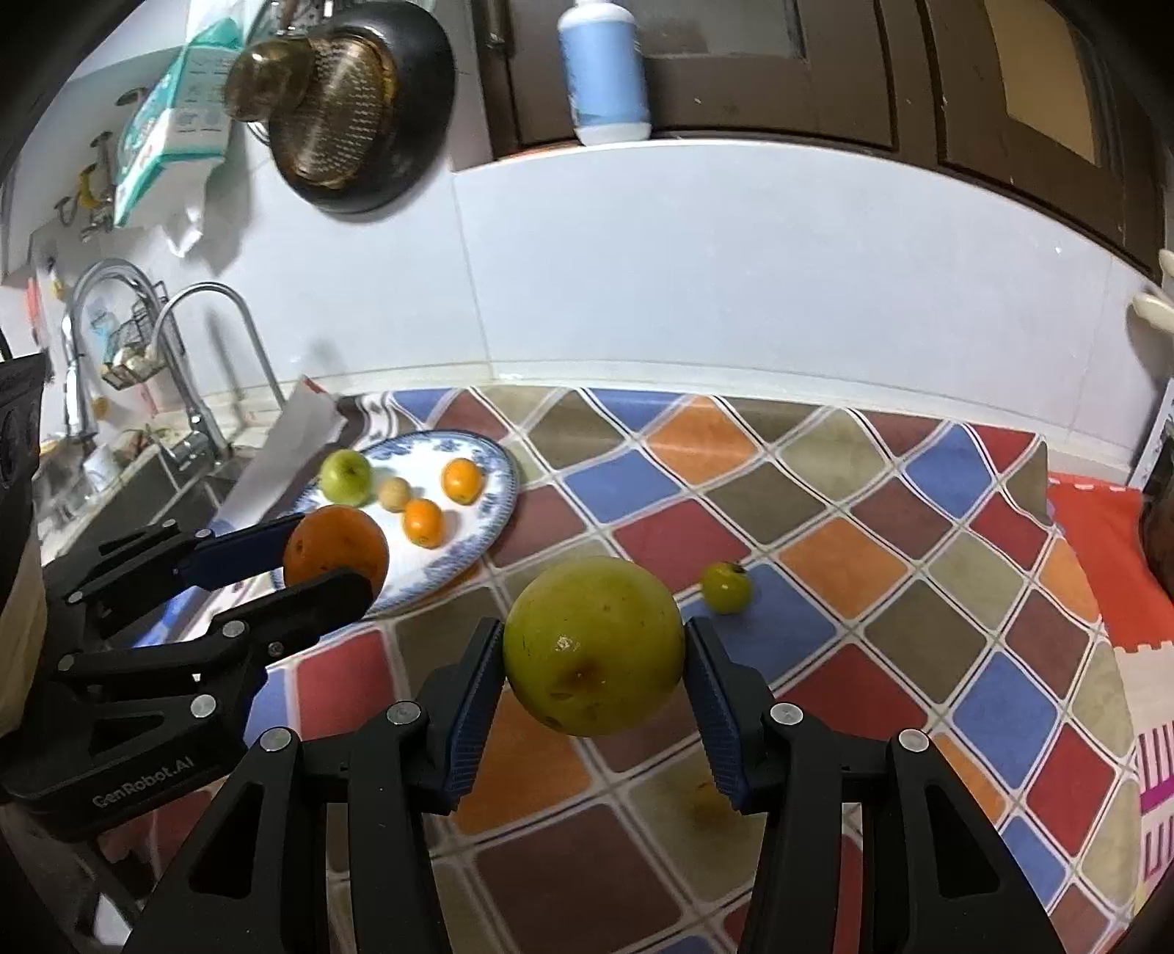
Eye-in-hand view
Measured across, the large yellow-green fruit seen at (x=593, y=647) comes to 4.4 cm.
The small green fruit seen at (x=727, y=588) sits 22.8 cm from the camera.
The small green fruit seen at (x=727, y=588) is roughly 2.8 cm across.
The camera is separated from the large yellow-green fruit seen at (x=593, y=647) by 9.5 cm.
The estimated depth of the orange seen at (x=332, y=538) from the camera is 12.9 cm.
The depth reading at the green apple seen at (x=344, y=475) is 33.1 cm.
